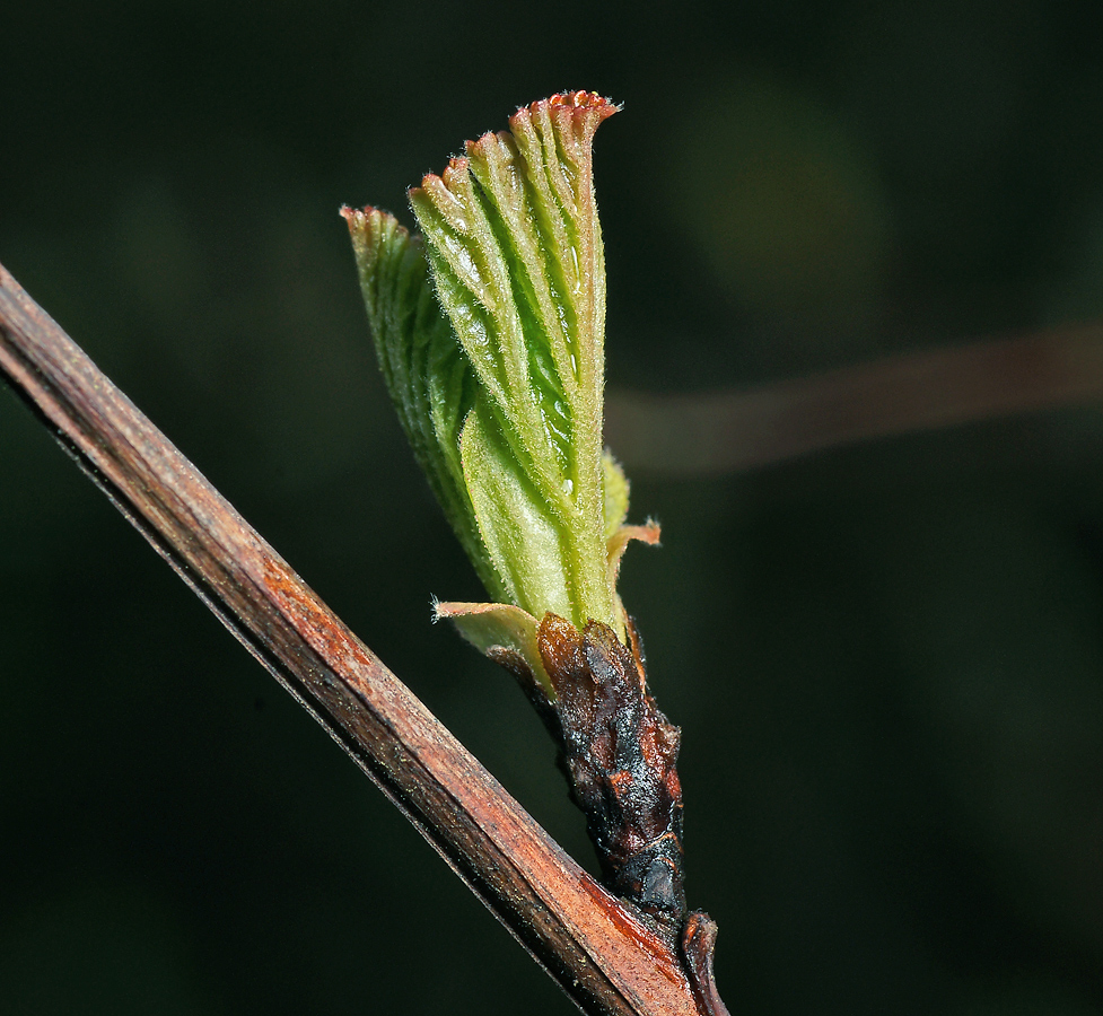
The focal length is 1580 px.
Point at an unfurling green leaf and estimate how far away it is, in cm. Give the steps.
Pixel: (507, 358)
Opposite edges: (484, 137), (521, 651)
Size in pixels = √((521 − 484)² + (651 − 137)²) = 515 px
Actual size ≈ 1.4 cm
Depth = focal length × actual size / size in pixels = 1580 × 1.4 / 515 = 4.3 cm
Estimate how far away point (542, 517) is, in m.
0.044
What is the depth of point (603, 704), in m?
0.042
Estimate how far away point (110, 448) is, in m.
0.039
